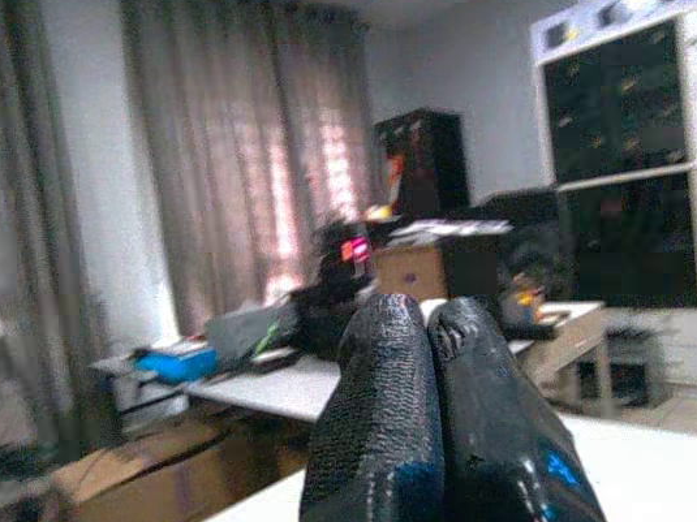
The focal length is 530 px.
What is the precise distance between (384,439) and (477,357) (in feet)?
0.07

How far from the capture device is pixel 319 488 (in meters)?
0.06

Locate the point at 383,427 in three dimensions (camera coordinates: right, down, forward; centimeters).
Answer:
(0.4, 2.0, 6.2)

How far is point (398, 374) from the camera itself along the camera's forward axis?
0.227 feet

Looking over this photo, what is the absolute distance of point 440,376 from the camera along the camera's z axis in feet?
0.24

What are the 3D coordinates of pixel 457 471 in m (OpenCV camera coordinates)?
(0.013, 0.025, 0.062)

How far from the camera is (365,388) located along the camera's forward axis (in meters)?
0.07

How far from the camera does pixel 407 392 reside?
6.7cm

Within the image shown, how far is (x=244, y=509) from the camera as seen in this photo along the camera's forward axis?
786 millimetres

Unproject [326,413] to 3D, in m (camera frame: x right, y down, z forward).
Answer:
(-0.003, 0.021, 0.071)

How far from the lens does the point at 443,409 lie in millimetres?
70

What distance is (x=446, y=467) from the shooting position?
63 millimetres

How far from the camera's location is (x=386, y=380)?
68 millimetres
